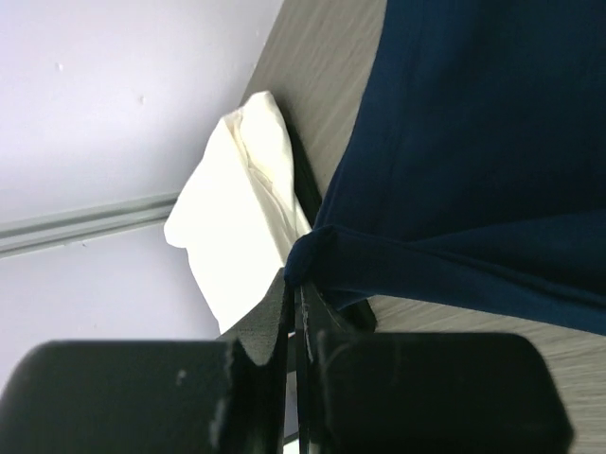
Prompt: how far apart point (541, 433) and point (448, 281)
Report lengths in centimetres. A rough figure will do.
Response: 16

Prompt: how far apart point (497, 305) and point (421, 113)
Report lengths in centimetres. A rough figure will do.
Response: 11

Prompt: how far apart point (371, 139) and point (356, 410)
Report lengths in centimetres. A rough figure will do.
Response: 22

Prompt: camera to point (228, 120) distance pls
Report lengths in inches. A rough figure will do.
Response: 13

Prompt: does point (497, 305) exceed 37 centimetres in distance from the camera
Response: No

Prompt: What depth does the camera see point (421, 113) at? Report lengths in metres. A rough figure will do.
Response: 0.22

